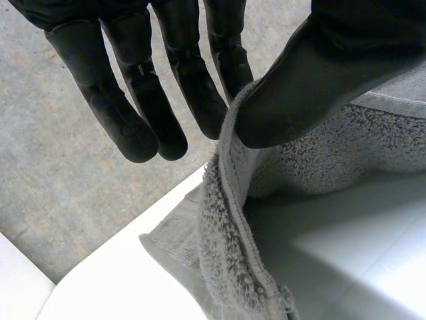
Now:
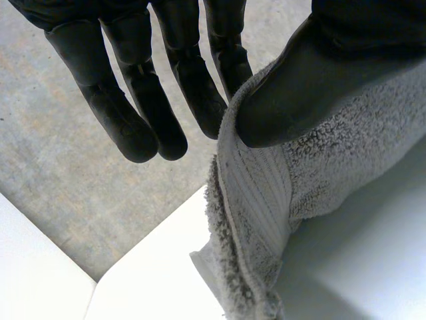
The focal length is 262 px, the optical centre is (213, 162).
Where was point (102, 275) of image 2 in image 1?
[63, 276]
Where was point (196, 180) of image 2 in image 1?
[181, 169]
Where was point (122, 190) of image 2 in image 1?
[93, 176]
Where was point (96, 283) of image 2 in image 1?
[54, 284]
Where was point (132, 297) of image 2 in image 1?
[86, 308]
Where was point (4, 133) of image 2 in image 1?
out of view
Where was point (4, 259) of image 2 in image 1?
out of view
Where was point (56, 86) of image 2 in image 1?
[16, 45]
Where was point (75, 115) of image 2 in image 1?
[39, 82]
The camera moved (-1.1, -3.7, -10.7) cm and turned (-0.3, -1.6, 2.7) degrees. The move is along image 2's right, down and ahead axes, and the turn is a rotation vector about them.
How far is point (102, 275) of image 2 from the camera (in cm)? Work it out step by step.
Same point in image 1: (63, 276)
Lens distortion: small
Without the rotation = (63, 276) rotated by (0.3, 1.6, -2.7) degrees = (78, 279)
Shift in x = 78 - 102 = -24 px
Pixels from centre = 78 - 213 = -135 px
Depth = (focal length * move right - pixels from centre * move ahead) / shift = (262 * (-1.1) - (-135) * (-10.7)) / (-24) = (-288.2 - 1444.5) / (-24) = -1732.7 / (-24) = 72.2 cm
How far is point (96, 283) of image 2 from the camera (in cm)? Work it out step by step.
Same point in image 1: (54, 284)
Lens distortion: small
Without the rotation = (54, 284) rotated by (0.3, 1.6, -2.7) degrees = (70, 287)
Shift in x = 70 - 96 = -26 px
Pixels from centre = 70 - 213 = -143 px
Depth = (focal length * move right - pixels from centre * move ahead) / shift = (262 * (-1.1) - (-143) * (-10.7)) / (-26) = (-288.2 - 1530.1) / (-26) = -1818.3 / (-26) = 69.9 cm
